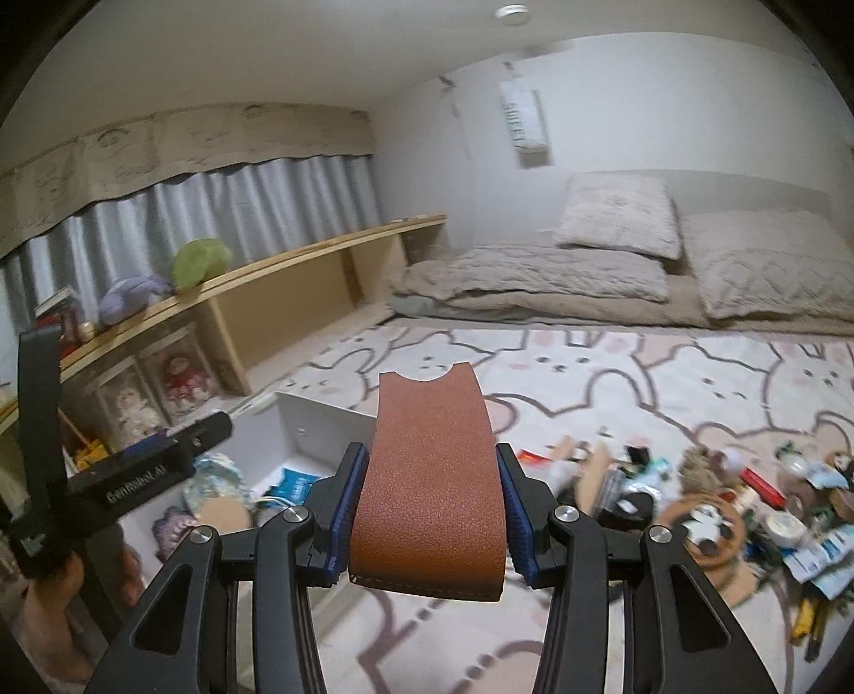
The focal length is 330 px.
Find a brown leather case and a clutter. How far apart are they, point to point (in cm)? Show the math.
Brown leather case: pixel (428, 526), depth ~ 8.3 cm
Clutter: pixel (206, 259), depth ~ 53.9 cm
Gap across the image ~ 53.3 cm
Depth gap = 53.9 - 8.3 = 45.6 cm
Total distance = sqrt(gap across the image**2 + depth gap**2) = sqrt(53.3**2 + 45.6**2) = 70.1 cm
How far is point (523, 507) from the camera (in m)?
0.08
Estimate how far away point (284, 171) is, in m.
0.99
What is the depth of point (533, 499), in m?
0.08
